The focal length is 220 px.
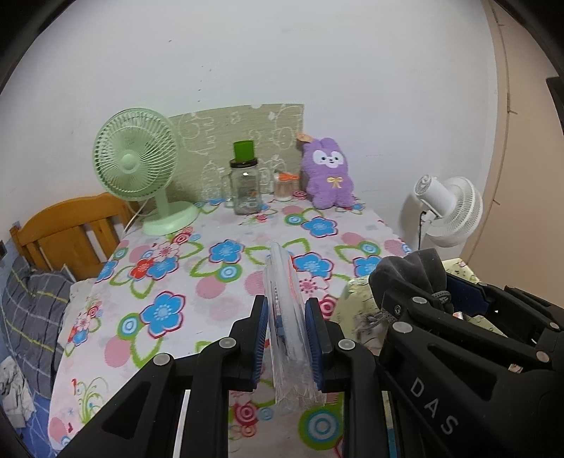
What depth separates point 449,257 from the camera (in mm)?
1057

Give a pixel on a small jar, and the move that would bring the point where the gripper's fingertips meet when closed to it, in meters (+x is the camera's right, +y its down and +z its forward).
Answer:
[284,186], offset (0.000, -0.204, 0.471)

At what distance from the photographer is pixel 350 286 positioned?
214mm

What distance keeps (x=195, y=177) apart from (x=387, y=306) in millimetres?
657

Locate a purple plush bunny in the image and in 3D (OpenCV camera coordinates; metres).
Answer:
(330, 172), at (0.124, -0.199, 0.556)

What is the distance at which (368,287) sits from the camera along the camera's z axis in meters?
0.21

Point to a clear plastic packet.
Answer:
(287, 317)

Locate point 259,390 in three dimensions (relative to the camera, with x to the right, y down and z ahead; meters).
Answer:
(-0.029, 0.168, 0.212)

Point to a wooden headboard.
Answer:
[67, 232]

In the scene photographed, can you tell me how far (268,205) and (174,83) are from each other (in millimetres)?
477

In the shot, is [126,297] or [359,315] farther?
[126,297]

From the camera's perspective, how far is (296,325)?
0.10 m

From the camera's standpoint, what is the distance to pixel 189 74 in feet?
1.40

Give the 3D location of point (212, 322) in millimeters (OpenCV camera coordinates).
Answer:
(-105, 112, 293)

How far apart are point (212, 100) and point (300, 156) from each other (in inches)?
12.83

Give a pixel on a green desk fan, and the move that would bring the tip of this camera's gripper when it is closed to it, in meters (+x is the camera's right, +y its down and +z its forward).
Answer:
(138, 165), offset (-0.301, -0.201, 0.219)

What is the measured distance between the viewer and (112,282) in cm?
35.0

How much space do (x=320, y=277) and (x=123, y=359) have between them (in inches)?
13.87

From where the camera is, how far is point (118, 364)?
21.3 cm

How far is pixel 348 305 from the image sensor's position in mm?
214

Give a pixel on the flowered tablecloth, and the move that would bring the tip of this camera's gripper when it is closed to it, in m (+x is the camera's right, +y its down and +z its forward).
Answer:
(183,282), offset (-0.182, 0.030, 0.230)

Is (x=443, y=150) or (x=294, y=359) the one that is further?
(x=443, y=150)

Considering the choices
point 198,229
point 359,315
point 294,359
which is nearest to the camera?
point 294,359
